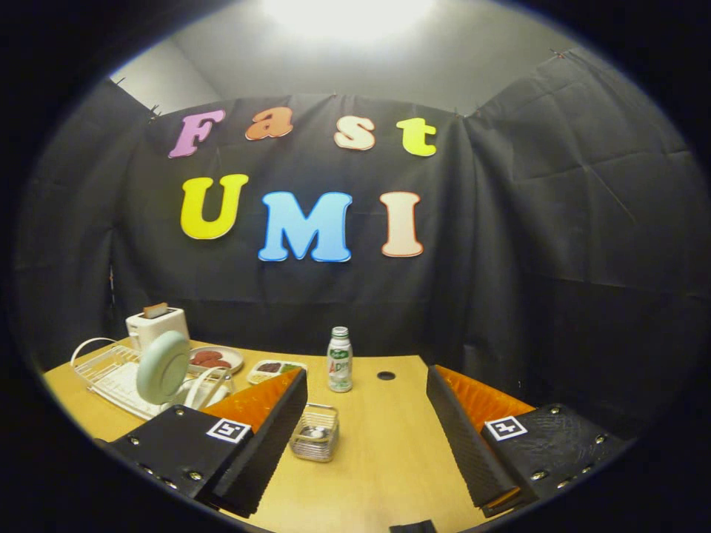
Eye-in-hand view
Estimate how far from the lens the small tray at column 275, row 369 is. 59.8 centimeters
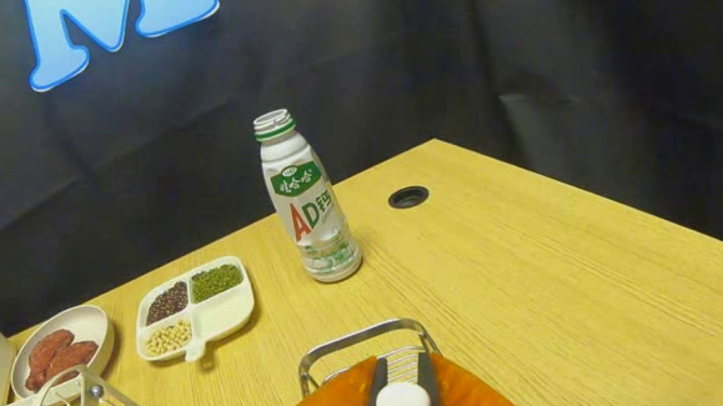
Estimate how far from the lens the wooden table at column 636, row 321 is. 23.6 centimeters
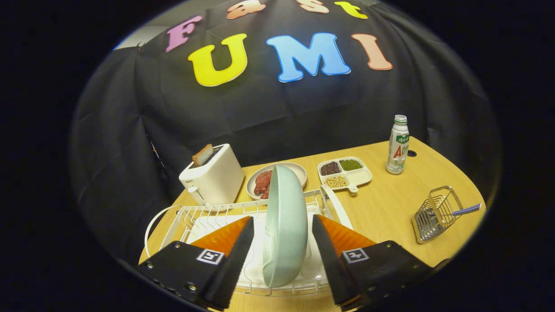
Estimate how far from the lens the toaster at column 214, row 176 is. 36.2 centimeters
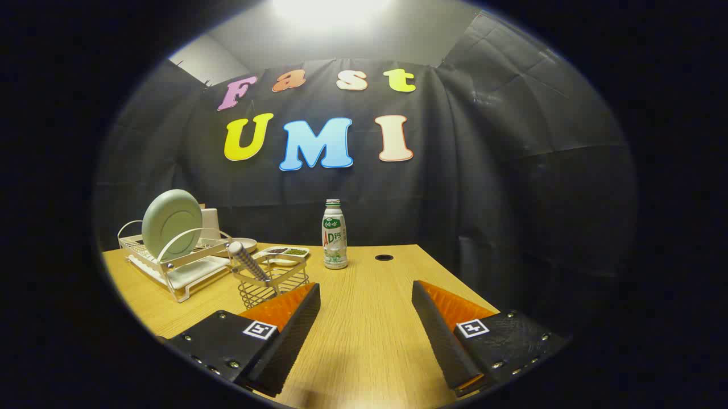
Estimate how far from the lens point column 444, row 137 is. 84.5 centimeters
